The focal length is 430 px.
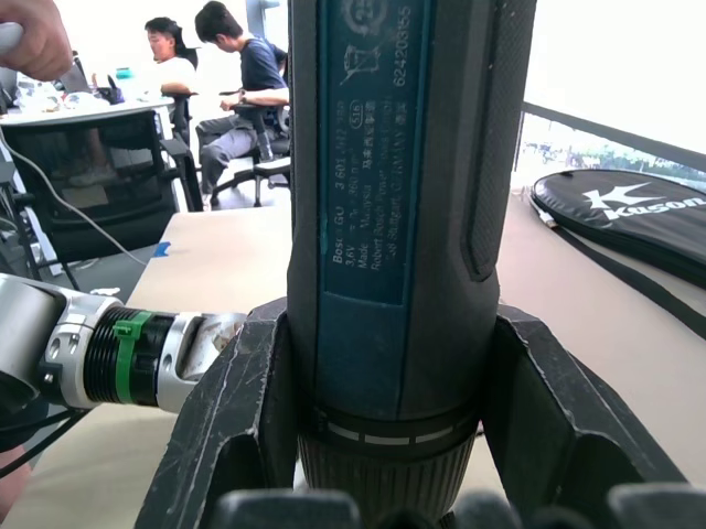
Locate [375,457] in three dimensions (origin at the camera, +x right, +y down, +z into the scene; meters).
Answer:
(0.003, 0.035, 0.076)

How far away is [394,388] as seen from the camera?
2.77 inches

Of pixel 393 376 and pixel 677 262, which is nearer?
pixel 393 376

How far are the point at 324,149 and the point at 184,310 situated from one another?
1.397 ft

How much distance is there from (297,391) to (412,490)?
28mm

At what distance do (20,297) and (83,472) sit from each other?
0.125m

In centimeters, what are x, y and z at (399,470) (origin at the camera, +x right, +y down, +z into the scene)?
(0.8, 3.8, 7.7)

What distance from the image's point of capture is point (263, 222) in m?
0.654

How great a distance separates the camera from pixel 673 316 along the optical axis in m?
0.422

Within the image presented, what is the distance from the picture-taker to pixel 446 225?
2.43 inches

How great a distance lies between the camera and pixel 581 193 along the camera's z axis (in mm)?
648

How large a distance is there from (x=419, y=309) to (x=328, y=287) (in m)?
0.014

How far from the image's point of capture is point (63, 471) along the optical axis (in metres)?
0.286

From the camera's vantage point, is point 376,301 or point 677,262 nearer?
point 376,301

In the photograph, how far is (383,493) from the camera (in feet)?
0.259

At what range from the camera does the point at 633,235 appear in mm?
518

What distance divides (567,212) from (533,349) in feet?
1.947

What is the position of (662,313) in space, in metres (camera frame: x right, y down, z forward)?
(0.303, 0.058, 0.428)

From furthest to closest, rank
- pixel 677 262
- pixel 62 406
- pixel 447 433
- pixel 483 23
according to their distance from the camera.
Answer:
pixel 677 262 → pixel 62 406 → pixel 447 433 → pixel 483 23

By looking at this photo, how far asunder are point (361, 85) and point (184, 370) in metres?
0.232

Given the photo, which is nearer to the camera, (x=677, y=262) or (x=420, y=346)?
(x=420, y=346)

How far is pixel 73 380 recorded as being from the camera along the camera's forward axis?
0.245 metres

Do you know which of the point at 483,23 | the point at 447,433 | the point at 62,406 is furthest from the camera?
the point at 62,406
